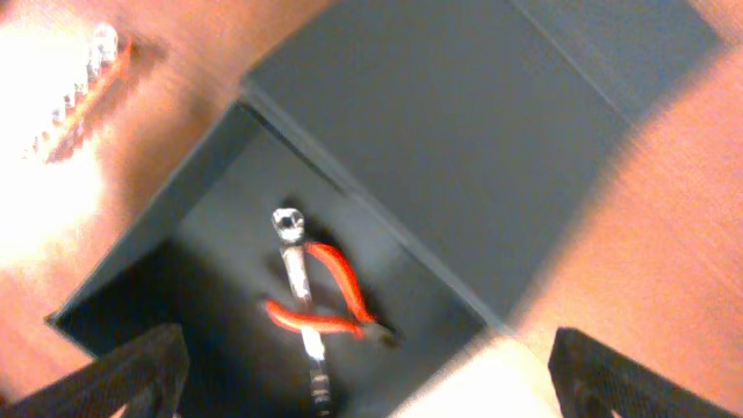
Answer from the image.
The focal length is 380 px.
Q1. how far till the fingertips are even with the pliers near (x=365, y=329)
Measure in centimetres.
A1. 15.9 centimetres

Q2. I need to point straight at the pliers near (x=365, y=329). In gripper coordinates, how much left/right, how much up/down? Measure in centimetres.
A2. left by 0.3 centimetres and down by 14.0 centimetres

